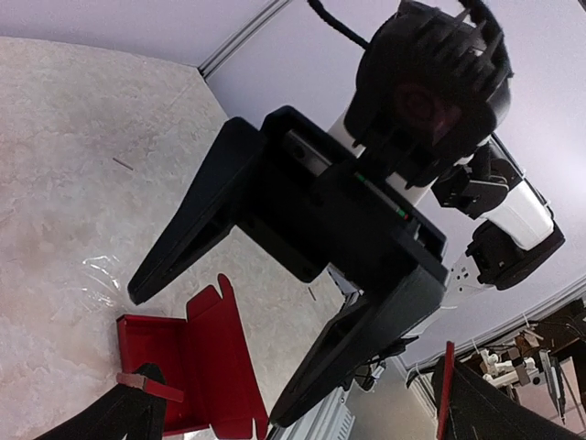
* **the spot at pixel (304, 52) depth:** 73.4 cm.
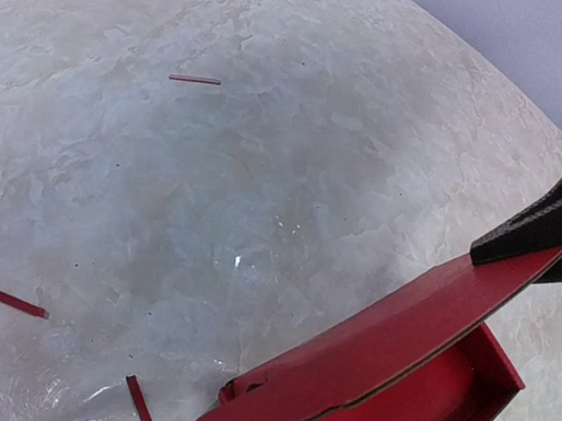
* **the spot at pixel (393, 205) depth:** 24.4 cm.
